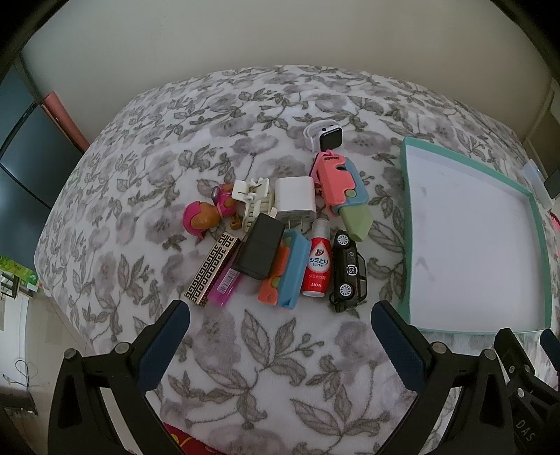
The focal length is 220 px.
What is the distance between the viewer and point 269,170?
0.258 meters

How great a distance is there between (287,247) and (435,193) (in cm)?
20.0

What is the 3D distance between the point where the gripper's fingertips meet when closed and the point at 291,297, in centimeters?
3.7

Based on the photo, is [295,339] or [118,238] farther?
[118,238]

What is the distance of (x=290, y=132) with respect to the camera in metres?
0.284

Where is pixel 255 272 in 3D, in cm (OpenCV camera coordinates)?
(-1.9, 2.5, 16.8)

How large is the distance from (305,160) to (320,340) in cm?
20.7

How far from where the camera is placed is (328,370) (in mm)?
162

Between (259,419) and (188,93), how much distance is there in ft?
2.059

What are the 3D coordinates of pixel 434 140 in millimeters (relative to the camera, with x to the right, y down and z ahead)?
(248, -160, 249)

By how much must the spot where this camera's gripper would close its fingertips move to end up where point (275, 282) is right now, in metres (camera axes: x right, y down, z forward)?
(-0.002, 0.000, 0.045)

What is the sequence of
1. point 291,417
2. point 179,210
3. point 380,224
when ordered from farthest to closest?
1. point 179,210
2. point 380,224
3. point 291,417

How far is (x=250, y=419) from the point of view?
148 millimetres

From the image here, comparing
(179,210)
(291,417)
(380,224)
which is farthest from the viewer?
(179,210)

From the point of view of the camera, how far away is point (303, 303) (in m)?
0.191

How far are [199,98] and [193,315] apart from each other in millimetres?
450

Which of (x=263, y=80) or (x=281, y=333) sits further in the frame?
(x=263, y=80)

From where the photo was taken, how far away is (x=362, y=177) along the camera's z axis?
0.776ft

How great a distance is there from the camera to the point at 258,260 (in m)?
0.170

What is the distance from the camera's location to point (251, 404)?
0.155 m

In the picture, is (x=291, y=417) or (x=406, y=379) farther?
(x=291, y=417)

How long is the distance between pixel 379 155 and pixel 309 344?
0.241 metres

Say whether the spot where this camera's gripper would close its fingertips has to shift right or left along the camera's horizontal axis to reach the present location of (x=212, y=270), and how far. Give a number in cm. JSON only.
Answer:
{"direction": "left", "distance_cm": 6.4}

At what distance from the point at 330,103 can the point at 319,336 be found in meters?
0.331

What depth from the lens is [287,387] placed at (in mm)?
159

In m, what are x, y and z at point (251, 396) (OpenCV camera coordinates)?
(-0.025, 0.143, 0.159)

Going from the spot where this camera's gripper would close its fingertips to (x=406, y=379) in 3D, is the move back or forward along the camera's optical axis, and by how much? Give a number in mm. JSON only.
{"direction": "back", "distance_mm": 67}
